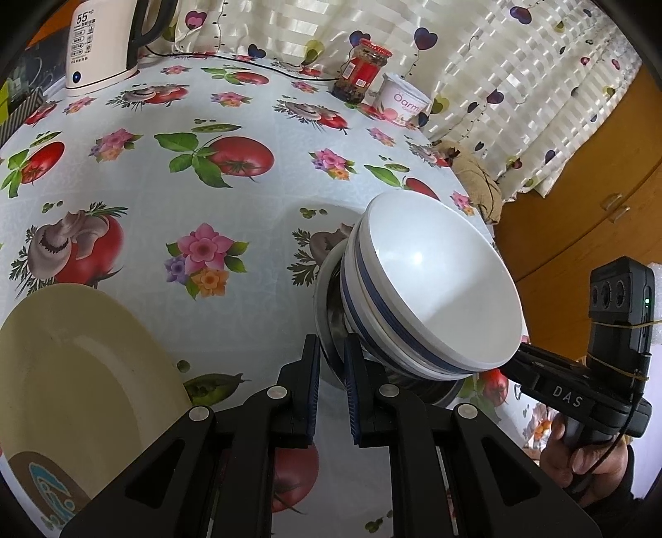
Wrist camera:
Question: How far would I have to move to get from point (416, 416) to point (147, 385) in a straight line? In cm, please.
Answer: ~11.6 cm

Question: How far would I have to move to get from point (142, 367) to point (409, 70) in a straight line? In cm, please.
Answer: ~72.5 cm

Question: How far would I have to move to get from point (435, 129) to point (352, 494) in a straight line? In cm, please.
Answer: ~80.9 cm

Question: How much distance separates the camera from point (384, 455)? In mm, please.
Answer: 142 mm.

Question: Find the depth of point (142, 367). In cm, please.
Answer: 9.2 cm from the camera.

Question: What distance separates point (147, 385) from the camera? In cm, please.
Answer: Roughly 9.1 cm from the viewpoint.

